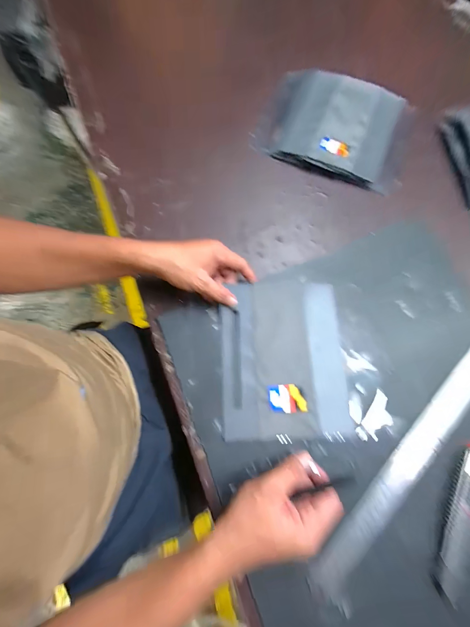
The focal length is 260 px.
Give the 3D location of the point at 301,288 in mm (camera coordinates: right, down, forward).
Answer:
(103, -39, 403)

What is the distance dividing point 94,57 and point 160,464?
111.9 centimetres

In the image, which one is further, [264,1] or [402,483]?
[264,1]

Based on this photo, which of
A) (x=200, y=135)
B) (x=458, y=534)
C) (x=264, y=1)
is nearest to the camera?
(x=458, y=534)

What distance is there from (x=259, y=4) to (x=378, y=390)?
995 millimetres

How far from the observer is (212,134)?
1097 mm

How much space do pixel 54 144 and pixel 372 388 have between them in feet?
6.354

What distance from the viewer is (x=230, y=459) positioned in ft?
1.117

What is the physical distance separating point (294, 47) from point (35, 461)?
48.27 inches

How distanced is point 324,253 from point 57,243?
0.381 metres

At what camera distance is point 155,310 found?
0.396 metres

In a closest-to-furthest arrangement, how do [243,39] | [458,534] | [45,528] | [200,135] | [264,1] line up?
[45,528] → [458,534] → [264,1] → [243,39] → [200,135]

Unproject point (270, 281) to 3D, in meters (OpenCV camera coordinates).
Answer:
(0.055, -0.049, 0.398)

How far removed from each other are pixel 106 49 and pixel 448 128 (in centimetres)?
90.6

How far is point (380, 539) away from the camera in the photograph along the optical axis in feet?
1.033

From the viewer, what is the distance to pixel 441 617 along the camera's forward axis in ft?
0.940

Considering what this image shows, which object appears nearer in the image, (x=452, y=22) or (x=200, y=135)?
(x=452, y=22)

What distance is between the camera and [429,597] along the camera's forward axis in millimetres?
292

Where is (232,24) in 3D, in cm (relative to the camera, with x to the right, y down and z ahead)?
(-0.6, -79.6, 71.3)

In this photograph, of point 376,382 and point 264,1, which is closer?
point 376,382

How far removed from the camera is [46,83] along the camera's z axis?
783 millimetres

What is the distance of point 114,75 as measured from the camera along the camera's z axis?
32.62 inches

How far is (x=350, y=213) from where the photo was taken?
438 millimetres
